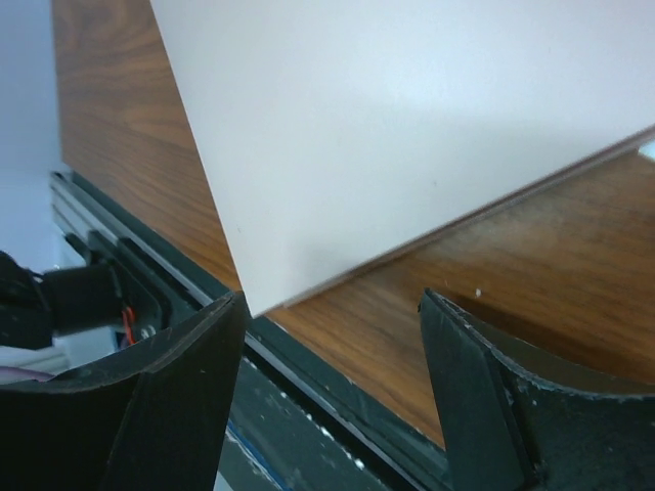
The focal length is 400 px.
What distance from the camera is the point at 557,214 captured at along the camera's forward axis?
124 millimetres

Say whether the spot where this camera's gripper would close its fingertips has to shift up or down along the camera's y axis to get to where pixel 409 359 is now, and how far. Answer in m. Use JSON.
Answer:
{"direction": "down", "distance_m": 0.028}

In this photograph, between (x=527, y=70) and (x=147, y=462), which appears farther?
(x=527, y=70)

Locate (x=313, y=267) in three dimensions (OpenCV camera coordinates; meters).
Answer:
(-0.010, 0.007, 0.187)

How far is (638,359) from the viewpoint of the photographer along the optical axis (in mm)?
113

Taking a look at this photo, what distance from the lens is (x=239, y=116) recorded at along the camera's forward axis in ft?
0.675

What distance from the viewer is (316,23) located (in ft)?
0.550

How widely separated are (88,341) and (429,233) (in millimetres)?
531

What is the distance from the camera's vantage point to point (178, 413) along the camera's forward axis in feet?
0.280

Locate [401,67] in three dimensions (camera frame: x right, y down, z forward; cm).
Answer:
(2.4, -6.7, 14.5)

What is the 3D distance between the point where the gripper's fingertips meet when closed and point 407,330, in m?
0.041

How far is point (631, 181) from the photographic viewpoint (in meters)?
0.109

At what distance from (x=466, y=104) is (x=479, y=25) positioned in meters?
0.024

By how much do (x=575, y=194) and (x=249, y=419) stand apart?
23.7 centimetres

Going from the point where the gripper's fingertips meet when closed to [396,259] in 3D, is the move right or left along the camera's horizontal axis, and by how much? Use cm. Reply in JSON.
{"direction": "right", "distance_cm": 2.7}

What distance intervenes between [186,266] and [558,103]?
27.9 cm

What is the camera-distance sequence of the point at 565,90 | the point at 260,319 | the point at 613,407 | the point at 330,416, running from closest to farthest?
1. the point at 613,407
2. the point at 565,90
3. the point at 330,416
4. the point at 260,319

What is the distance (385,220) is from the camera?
0.158 m

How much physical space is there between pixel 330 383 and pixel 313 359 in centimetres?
1.6

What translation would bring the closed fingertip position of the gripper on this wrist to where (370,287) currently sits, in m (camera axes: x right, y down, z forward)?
(0.017, -0.002, 0.032)

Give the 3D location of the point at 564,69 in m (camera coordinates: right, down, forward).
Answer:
(0.066, -0.053, 0.115)

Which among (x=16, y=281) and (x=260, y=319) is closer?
(x=260, y=319)

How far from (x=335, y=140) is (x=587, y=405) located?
0.455 ft

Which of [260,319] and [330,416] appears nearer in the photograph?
[330,416]

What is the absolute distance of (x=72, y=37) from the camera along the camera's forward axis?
44.6 cm

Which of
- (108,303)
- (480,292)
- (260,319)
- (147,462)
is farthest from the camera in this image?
(108,303)

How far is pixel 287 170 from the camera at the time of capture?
7.43 inches
